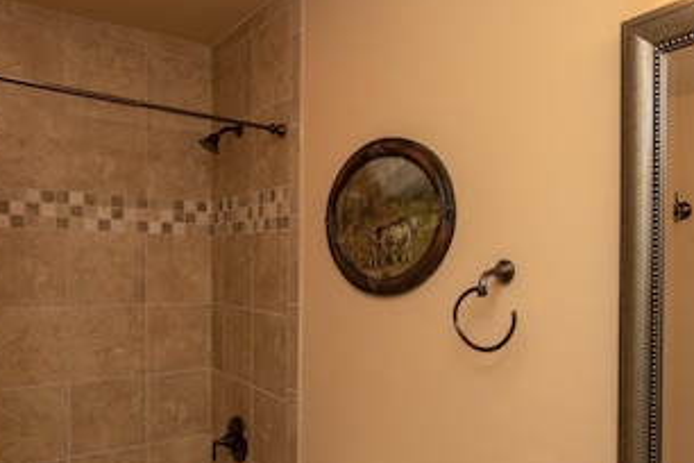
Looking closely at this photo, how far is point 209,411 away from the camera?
2583mm

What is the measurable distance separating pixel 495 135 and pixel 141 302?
174 centimetres

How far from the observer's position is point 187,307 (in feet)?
8.44

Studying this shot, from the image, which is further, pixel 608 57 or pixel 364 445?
pixel 364 445

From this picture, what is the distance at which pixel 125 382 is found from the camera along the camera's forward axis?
241 centimetres

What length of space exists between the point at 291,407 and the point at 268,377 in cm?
20

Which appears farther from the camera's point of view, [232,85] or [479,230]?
[232,85]

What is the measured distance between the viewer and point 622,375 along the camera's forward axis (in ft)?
3.22

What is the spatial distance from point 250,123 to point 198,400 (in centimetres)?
122

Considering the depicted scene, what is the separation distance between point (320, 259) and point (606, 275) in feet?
3.33

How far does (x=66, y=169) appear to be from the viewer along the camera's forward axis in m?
2.38

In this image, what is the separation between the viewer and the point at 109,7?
239 centimetres

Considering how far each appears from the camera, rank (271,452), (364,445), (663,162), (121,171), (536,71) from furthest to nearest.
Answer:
(121,171) > (271,452) > (364,445) > (536,71) > (663,162)

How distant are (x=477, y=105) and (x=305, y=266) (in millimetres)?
860

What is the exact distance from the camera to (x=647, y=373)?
3.13ft

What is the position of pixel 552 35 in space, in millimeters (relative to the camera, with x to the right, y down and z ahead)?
(403, -369, 1207)

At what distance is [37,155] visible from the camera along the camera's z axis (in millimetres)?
2339

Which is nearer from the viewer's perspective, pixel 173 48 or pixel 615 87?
pixel 615 87

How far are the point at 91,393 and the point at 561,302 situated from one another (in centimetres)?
197

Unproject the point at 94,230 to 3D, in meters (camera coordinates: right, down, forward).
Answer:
(-1.01, 0.02, 2.40)

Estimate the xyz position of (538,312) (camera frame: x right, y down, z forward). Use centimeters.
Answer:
(39, 17, 116)

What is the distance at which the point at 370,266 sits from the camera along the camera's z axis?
1640 mm

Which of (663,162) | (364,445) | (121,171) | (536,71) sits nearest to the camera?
(663,162)
